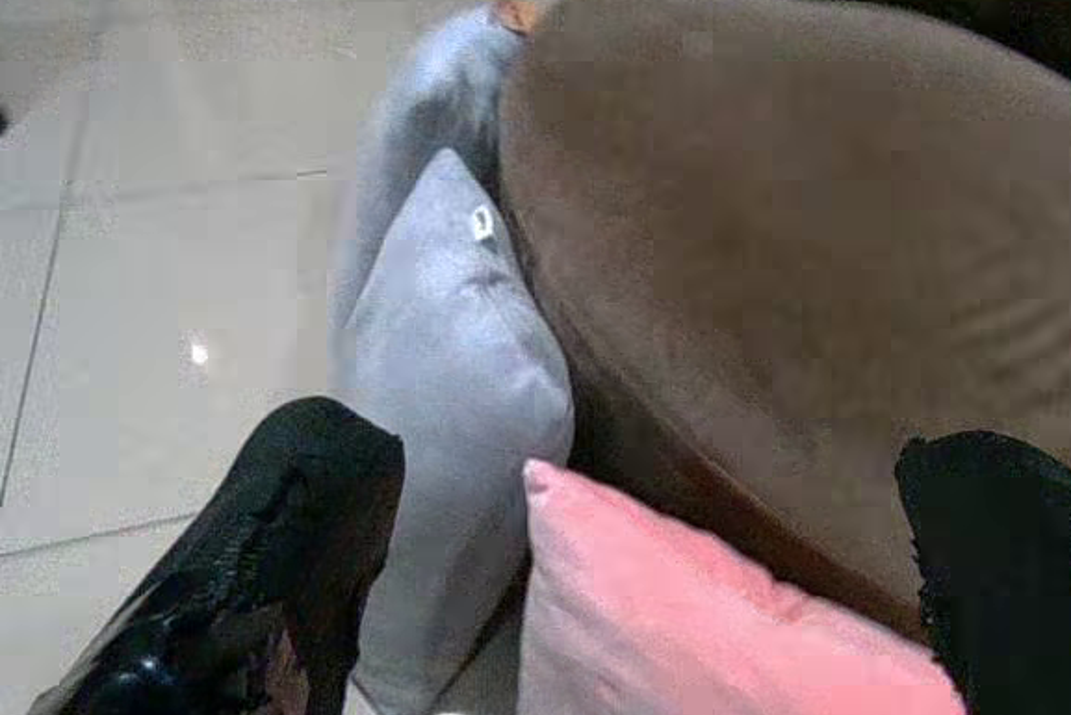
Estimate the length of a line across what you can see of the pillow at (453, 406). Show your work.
Physical size ≈ 36.9 cm
Opposite edges: (435, 157), (472, 648)
Size in the image = √((472 − 435)² + (648 − 157)²) = 492 px
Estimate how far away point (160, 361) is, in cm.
90.5
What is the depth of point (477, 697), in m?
0.666
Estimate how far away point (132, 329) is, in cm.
93.4
